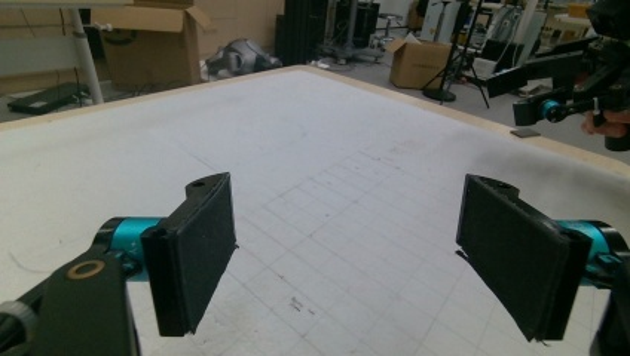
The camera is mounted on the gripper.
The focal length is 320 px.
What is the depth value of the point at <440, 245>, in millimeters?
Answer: Approximately 236 mm
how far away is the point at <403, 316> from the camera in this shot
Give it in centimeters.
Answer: Approximately 18.3 cm
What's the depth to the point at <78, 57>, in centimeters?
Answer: Approximately 160.9 cm
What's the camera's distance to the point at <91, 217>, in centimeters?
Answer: Approximately 22.5 cm
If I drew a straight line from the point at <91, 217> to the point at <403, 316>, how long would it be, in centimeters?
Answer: Approximately 21.8 cm
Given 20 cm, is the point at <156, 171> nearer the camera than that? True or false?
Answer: False
